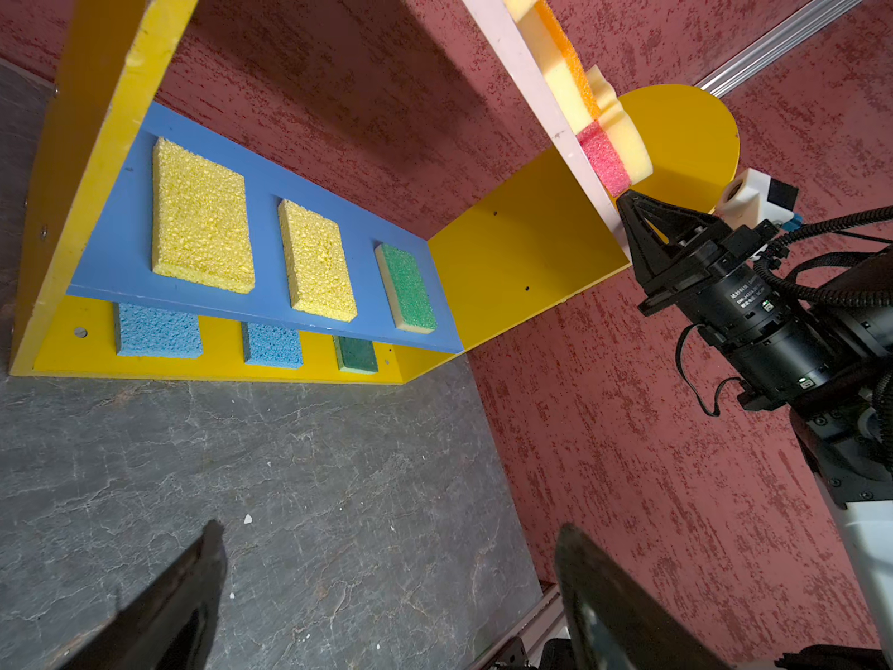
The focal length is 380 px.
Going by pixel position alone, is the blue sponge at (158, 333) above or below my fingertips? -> above
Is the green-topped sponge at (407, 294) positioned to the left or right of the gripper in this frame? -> right
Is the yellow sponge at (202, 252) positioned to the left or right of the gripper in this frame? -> left
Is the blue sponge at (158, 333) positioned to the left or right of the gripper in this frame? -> left
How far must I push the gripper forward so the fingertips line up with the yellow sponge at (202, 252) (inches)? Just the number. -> 9.3
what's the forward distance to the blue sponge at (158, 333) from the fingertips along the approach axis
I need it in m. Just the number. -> 0.284
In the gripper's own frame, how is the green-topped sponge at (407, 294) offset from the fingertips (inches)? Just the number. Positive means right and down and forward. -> 1.1, 3.8, 16.1
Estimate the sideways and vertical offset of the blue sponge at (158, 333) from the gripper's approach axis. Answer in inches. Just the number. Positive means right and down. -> -9.1, 3.3
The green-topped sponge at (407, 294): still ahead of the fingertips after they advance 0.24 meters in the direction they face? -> yes
